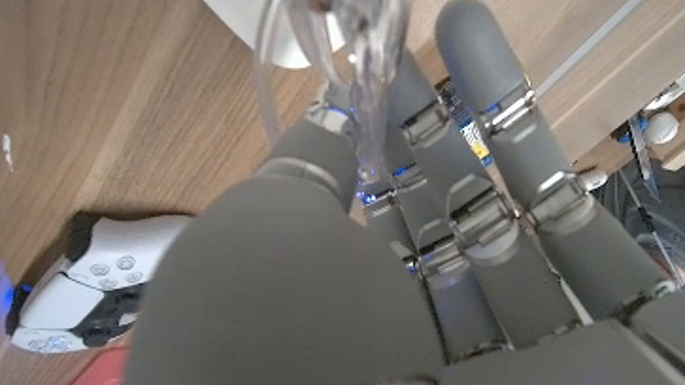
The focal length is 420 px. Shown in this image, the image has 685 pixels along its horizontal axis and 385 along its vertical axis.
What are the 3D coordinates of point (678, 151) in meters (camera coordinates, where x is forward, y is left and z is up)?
(1.033, -0.893, 0.099)

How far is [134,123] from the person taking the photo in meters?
0.290

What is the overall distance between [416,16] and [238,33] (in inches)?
5.18

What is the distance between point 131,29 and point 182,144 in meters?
0.084

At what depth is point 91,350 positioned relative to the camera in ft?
1.579

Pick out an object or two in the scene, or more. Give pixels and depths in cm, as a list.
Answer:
- controller (95,280): 31.6 cm

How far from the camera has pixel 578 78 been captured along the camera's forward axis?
18.25 inches

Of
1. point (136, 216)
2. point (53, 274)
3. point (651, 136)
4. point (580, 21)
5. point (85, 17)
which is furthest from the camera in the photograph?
point (651, 136)

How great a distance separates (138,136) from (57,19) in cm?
8.0

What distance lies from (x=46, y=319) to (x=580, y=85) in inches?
21.98

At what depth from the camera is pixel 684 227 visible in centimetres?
123.1

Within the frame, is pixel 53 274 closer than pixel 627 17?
Yes

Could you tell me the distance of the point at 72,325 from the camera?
0.343m

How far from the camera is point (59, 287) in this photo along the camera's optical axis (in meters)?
0.312

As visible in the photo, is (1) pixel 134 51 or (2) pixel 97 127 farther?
(2) pixel 97 127

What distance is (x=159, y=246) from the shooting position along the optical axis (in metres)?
0.329

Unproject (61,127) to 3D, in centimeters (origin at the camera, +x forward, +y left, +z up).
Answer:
(27.2, 16.2, 3.3)

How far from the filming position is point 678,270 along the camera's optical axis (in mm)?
1237
